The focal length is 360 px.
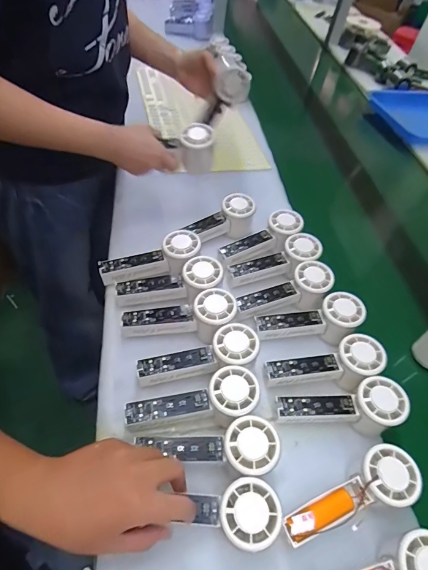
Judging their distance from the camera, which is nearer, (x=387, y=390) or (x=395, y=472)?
(x=395, y=472)

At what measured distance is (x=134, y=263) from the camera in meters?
0.54

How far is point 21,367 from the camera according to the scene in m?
1.11

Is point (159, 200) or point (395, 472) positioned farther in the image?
point (159, 200)

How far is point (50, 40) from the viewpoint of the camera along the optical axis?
463 mm

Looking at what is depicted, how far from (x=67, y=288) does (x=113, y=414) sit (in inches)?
19.55

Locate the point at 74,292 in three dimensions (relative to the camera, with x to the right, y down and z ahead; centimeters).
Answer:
(-33.0, 1.8, 85.7)

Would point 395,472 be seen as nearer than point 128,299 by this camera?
Yes

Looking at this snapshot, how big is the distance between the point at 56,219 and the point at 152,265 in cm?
25.1

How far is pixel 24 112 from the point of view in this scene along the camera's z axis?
1.411ft

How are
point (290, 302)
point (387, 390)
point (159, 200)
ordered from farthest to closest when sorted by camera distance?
point (159, 200) > point (290, 302) > point (387, 390)

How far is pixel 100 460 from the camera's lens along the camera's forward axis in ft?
1.00

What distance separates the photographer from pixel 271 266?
22.21 inches

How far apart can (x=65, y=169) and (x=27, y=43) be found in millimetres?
219

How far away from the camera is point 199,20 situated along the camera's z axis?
1307 mm

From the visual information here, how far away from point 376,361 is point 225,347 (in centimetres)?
19.1

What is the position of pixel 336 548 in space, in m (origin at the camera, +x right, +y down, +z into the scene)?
(0.126, 0.269, 0.370)

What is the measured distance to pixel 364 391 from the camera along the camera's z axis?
429mm

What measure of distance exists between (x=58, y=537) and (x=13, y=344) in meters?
0.93

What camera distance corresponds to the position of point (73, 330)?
3.192 ft

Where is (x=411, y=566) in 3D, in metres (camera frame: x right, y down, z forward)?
(0.177, 0.253, 0.326)

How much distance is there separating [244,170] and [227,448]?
573mm

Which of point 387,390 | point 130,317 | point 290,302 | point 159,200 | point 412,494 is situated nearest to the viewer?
point 412,494
